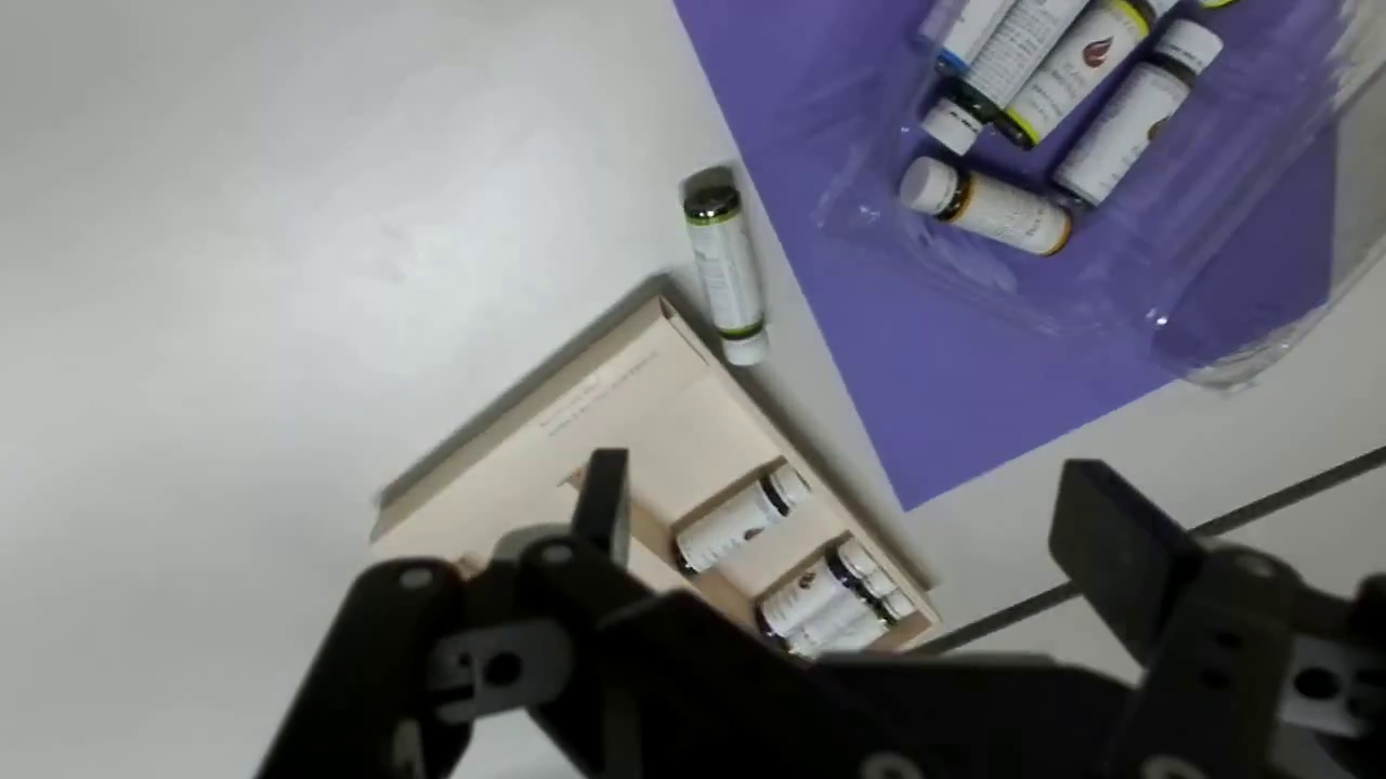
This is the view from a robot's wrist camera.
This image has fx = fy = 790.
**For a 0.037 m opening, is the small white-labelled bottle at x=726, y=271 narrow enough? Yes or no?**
Yes.

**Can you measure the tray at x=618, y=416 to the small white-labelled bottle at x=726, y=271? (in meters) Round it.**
Approx. 0.08 m.

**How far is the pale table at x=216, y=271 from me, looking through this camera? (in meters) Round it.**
Approx. 0.32 m.

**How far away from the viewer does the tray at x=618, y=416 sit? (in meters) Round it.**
Approx. 0.36 m.

